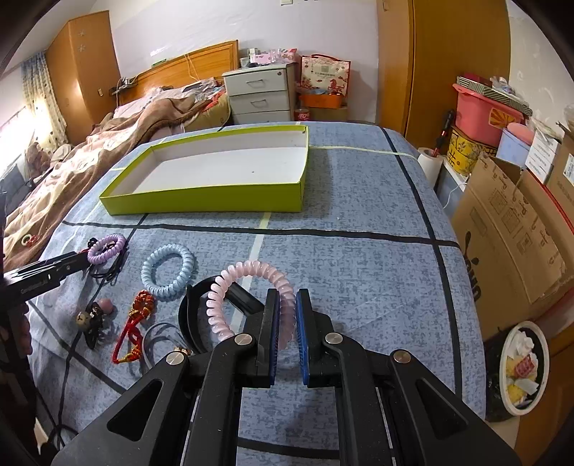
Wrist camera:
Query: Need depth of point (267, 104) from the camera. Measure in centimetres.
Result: 117 cm
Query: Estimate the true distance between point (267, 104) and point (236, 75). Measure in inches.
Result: 11 in
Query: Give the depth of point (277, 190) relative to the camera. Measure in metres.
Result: 0.19 m
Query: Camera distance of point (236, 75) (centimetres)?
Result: 102 cm
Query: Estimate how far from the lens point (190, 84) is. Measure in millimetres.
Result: 1273 mm
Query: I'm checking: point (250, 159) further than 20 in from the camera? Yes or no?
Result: no
